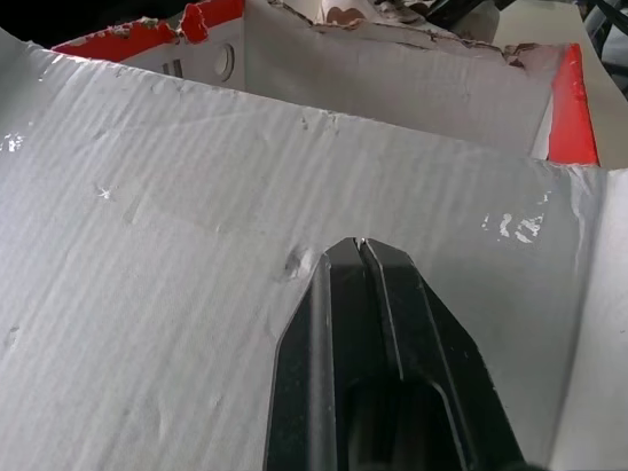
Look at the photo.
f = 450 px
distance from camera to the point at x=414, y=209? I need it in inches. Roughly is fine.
Approximately 4 in.
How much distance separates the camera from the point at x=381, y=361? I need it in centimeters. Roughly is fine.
Approximately 6 cm.
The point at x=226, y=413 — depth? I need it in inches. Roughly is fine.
Approximately 4 in.
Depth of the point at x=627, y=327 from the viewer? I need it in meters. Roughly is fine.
Approximately 0.08 m.
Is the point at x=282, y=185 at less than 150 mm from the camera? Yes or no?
Yes.
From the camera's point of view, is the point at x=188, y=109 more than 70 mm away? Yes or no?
Yes.
